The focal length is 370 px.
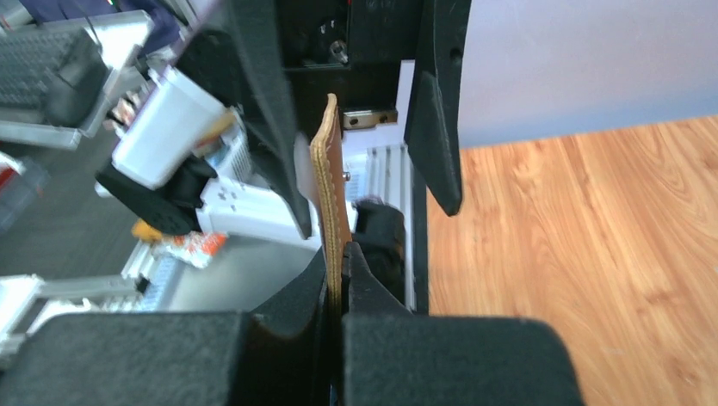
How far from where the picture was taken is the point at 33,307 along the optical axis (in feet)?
2.398

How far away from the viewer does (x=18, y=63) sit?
544mm

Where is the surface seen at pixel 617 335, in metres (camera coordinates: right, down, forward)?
(0.311, 0.160, 0.443)

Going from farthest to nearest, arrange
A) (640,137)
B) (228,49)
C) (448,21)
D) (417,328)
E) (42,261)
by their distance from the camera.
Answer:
(42,261) > (640,137) > (228,49) > (448,21) > (417,328)

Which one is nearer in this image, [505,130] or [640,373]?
[640,373]

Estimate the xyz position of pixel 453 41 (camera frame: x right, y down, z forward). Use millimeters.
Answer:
(48, -82, 188)

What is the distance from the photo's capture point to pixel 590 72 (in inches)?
23.80

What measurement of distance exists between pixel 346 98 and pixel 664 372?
1.532ft

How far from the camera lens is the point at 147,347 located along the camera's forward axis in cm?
3.2

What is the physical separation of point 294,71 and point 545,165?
586 millimetres

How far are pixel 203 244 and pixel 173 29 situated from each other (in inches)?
15.24

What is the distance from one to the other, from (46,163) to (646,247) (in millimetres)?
4191

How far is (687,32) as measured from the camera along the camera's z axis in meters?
0.546

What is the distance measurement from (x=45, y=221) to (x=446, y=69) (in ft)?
10.768

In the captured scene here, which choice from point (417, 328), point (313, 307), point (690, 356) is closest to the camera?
point (417, 328)

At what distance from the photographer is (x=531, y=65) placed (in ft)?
1.992

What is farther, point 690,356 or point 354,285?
point 690,356

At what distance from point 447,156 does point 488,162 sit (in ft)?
1.781

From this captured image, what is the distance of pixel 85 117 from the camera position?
43.4 cm

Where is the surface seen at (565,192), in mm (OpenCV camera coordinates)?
(335, -18, 600)

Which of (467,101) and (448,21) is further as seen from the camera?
(467,101)

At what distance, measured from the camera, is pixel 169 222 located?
44.4 cm

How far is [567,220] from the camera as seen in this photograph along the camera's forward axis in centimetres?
56.5
